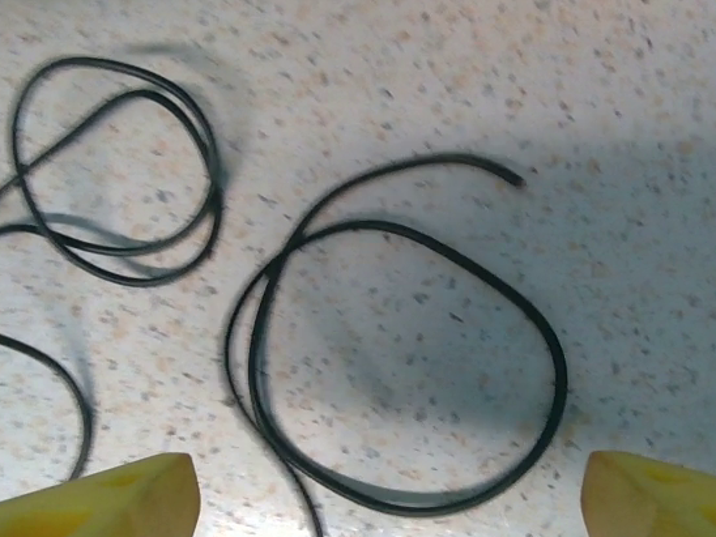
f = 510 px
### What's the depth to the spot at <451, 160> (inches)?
6.1 inches

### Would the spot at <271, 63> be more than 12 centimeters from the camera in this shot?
yep

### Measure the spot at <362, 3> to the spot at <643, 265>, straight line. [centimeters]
11.9 centimeters

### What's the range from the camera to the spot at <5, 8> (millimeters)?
212 millimeters

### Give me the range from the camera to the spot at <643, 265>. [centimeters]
13.5 centimeters

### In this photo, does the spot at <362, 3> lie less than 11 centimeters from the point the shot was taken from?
nope

